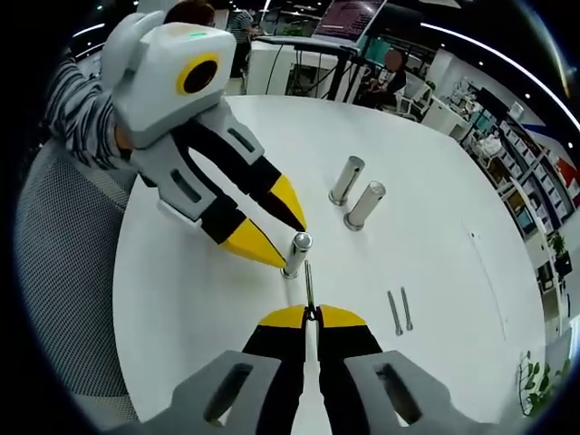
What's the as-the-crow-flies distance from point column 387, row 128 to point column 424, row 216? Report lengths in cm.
30.8 cm
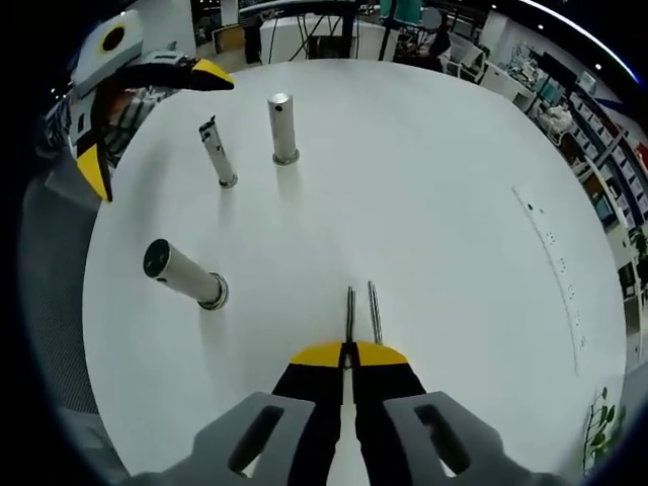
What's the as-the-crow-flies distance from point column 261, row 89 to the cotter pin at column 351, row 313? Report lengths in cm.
35.3 cm
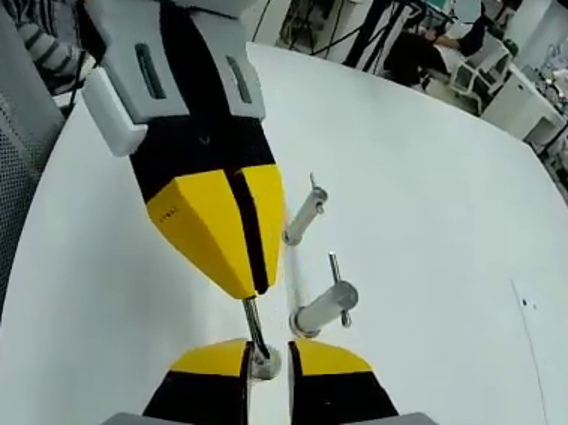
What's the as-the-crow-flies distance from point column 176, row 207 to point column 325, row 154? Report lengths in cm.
29.3 cm
